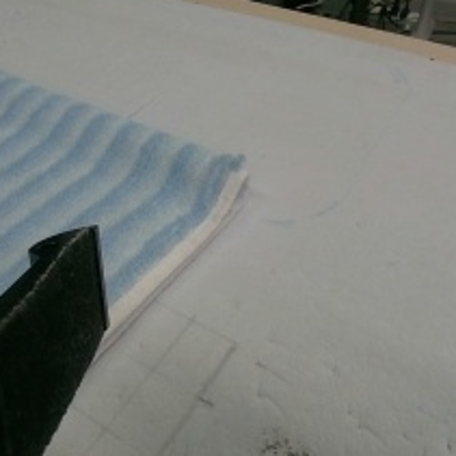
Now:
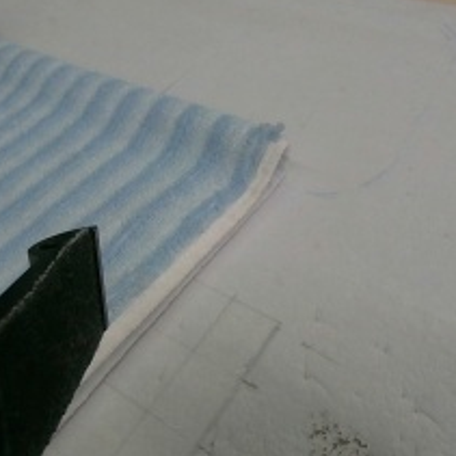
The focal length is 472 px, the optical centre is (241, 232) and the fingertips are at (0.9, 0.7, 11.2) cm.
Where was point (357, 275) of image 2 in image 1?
[309, 299]
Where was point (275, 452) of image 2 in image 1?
out of view
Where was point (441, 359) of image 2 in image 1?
[384, 378]
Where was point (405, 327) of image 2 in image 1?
[352, 348]
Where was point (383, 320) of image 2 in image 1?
[332, 342]
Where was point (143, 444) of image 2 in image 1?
out of view
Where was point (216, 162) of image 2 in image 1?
[180, 188]
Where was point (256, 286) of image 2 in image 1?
[214, 308]
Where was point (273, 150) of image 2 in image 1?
[234, 179]
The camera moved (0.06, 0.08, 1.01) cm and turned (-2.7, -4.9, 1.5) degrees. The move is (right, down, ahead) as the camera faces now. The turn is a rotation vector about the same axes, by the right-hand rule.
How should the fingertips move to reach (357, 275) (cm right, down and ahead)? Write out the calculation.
Match in image 1: (309, 299)
Lens distortion: small
Corrected for the turn = (309, 299) rotated by (2.7, 4.9, -1.5) degrees = (352, 275)
Disparity in x = 352 - 357 = -5 px, too small to triangulate
Depth ≈ 17.3 cm
Right of the camera = (x - centre x) * depth / focal length = (357 - 241) * 17.3 / 472 = 4.3 cm
Down from the camera = (y - centre y) * depth / focal length = (275 - 232) * 17.3 / 472 = 1.6 cm
From the fingertips = (right, down, depth) - fingertips = (4.3, 1.6, 17.3) - (0.9, 0.7, 11.2) = (3.4, 0.9, 6.1) cm
Between the fingers? no
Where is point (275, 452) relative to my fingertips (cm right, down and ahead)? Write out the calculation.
Match in image 1: out of view, so can't triangulate
Depth ≈ 13.4 cm
Right of the camera = (x - centre x) * depth / focal length = (275 - 241) * 13.4 / 472 = 1.0 cm
Down from the camera = (y - centre y) * depth / focal length = (452 - 232) * 13.4 / 472 = 6.2 cm
From the fingertips = (right, down, depth) - fingertips = (1.0, 6.2, 13.4) - (0.9, 0.7, 11.2) = (0.1, 5.5, 2.2) cm
Between the fingers? no
